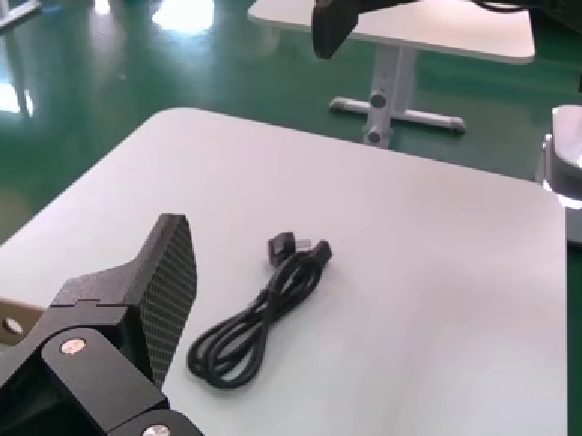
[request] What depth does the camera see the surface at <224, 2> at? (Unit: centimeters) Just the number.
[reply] 371.8
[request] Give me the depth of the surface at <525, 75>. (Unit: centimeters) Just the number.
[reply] 323.4
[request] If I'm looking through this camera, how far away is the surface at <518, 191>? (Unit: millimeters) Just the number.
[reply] 876
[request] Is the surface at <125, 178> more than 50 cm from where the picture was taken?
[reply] yep
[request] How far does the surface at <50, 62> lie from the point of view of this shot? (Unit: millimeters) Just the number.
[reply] 2953
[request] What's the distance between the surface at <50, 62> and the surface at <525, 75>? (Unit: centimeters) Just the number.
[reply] 227.1
